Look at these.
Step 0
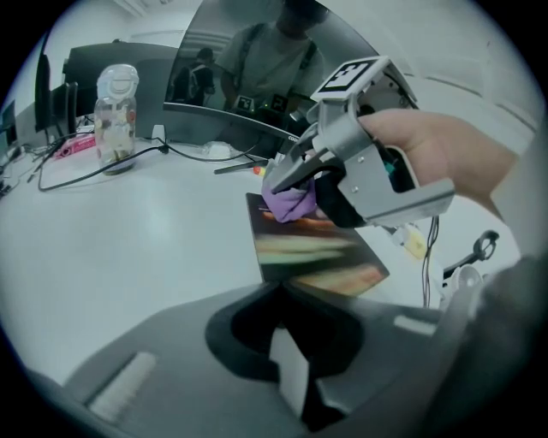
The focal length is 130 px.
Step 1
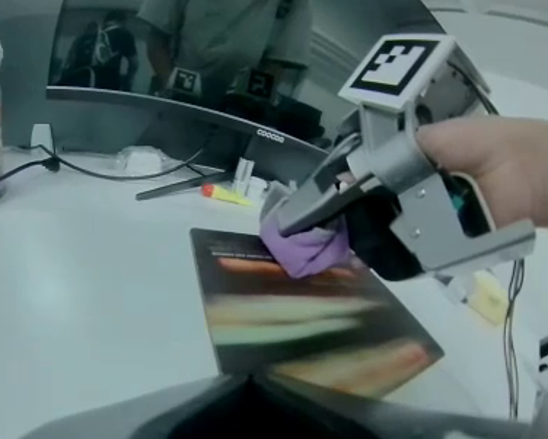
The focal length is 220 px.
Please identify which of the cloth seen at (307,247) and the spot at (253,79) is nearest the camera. the cloth seen at (307,247)
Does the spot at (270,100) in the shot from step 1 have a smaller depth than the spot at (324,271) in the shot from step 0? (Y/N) N
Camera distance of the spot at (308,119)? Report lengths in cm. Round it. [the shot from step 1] 35 centimeters
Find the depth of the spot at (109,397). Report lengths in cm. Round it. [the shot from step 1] 6 centimeters
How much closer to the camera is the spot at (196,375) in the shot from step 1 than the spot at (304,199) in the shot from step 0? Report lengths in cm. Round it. 8 centimeters
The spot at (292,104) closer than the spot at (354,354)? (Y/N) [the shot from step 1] N
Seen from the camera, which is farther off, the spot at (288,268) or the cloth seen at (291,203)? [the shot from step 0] the cloth seen at (291,203)
